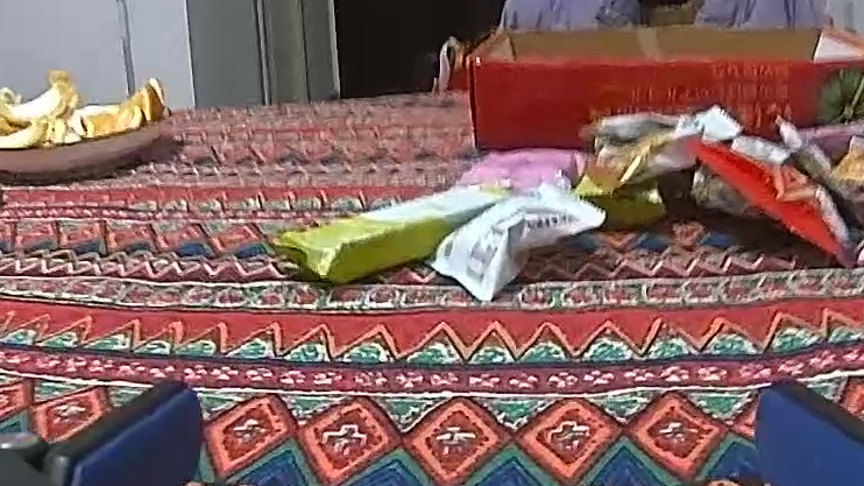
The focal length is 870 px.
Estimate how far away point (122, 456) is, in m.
0.106
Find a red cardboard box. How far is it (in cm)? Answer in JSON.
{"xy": [537, 89], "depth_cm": 63.0}
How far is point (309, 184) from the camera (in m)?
0.592
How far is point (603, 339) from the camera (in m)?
0.339
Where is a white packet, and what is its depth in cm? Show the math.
Position in the image: (486, 252)
Edge pixels: (453, 278), (574, 196)
Size in pixels = sqrt((574 - 453)^2 + (278 - 196)^2) = 146 px
True size: about 7.1 cm
Depth = focal length * true size / size in pixels = 870 * 7.1 / 146 = 42.3 cm
